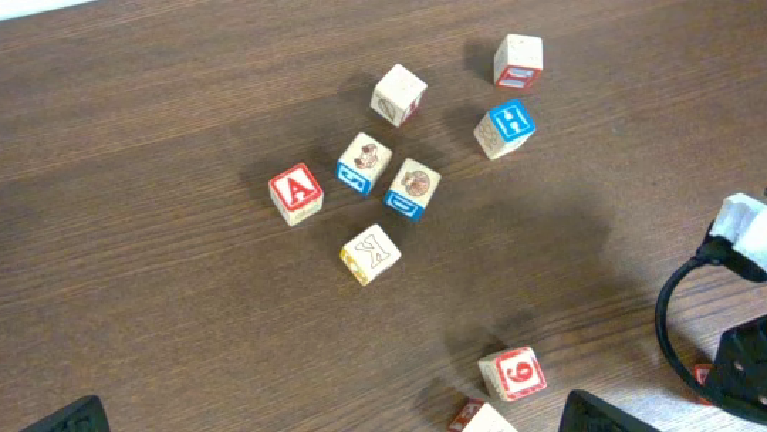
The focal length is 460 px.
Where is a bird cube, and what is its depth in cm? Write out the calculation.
Location: (401, 87)
Endpoints: (382, 114), (413, 75)
Apparent span = sqrt((413 - 382)^2 + (114 - 75)^2) = 50 px
Actual span ≈ 3.9 cm
Depth = focal length * actual span / apparent span = 460 * 3.9 / 50 = 35.9 cm
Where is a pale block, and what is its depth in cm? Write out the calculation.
Location: (370, 255)
Endpoints: (349, 269), (389, 239)
Apparent span = sqrt((389 - 349)^2 + (269 - 239)^2) = 50 px
Actual span ≈ 3.6 cm
Depth = focal length * actual span / apparent span = 460 * 3.6 / 50 = 33.1 cm
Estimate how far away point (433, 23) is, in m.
0.427
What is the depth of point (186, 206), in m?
0.361
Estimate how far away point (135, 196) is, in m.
0.360
